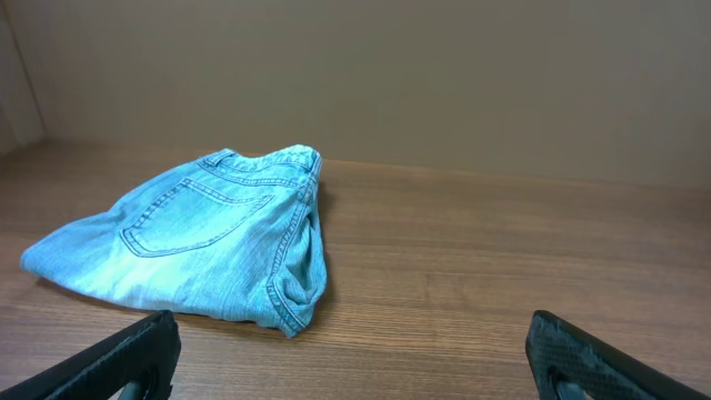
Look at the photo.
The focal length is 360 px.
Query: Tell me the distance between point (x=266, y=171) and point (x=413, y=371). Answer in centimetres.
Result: approximately 28.4 cm
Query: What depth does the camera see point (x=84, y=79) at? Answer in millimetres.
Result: approximately 572 mm
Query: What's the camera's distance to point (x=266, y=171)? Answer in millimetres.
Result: approximately 446 mm
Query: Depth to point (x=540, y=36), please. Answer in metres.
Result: approximately 0.509 m
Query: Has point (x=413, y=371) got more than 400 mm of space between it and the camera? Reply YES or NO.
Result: NO
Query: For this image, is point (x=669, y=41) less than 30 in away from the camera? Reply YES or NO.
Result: YES
